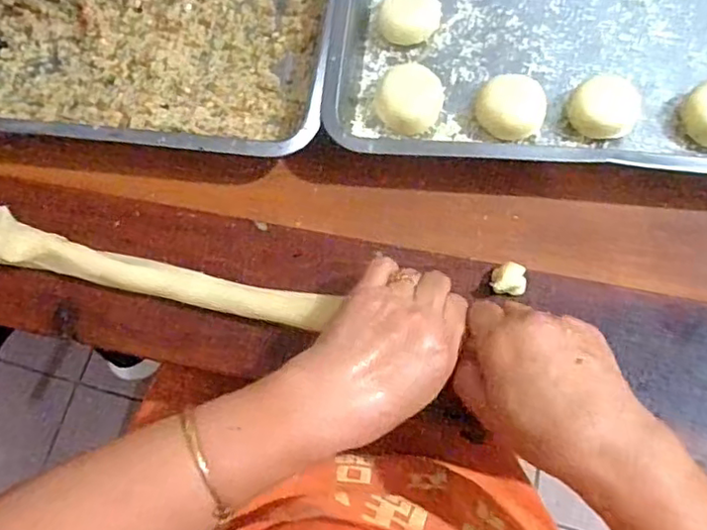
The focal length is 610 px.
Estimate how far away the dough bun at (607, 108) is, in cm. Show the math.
Opposite edges: (563, 109), (641, 109)
Physical size ≈ 6.1 cm
Size in the image = 641 − 563 = 78 px
Depth = focal length × physical size ÷ size in the image = 610 × 6.1 ÷ 78 = 47.7 cm
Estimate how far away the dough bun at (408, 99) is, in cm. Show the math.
Opposite edges: (408, 62), (408, 137)
Physical size ≈ 6.0 cm
Size in the image = 137 − 62 = 75 px
Depth = focal length × physical size ÷ size in the image = 610 × 6.0 ÷ 75 = 48.8 cm
